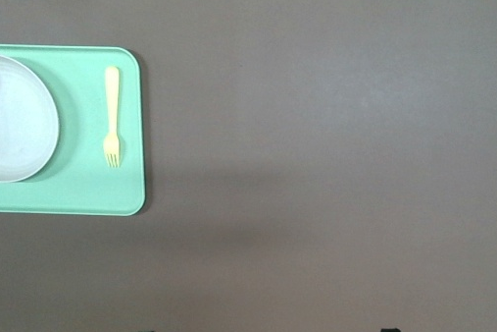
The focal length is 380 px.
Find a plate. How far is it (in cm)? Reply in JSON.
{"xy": [18, 122], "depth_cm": 60.3}
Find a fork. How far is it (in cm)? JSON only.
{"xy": [112, 118], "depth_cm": 60.0}
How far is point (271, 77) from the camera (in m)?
0.587
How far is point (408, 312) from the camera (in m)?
0.651
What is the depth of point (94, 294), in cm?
66.1
